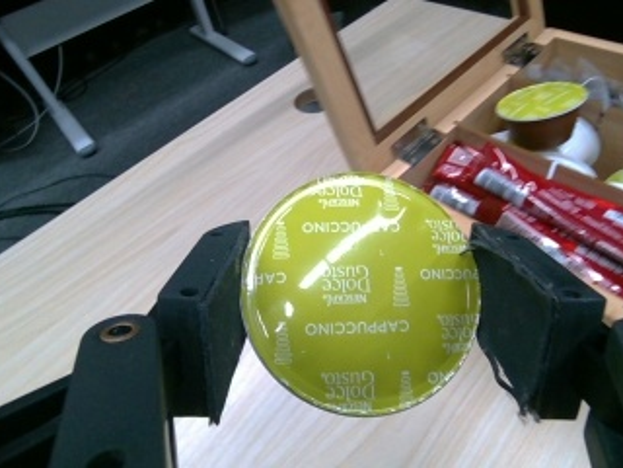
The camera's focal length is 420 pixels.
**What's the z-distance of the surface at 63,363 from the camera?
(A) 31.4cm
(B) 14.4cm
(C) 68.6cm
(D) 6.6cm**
A

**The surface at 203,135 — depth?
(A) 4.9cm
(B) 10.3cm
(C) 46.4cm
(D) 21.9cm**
C

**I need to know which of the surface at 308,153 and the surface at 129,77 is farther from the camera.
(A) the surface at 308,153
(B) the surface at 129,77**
B

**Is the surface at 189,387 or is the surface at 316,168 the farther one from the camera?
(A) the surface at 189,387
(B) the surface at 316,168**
B

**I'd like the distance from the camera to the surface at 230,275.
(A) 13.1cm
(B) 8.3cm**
B

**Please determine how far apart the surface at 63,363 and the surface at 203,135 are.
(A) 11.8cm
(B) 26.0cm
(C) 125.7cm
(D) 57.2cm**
B

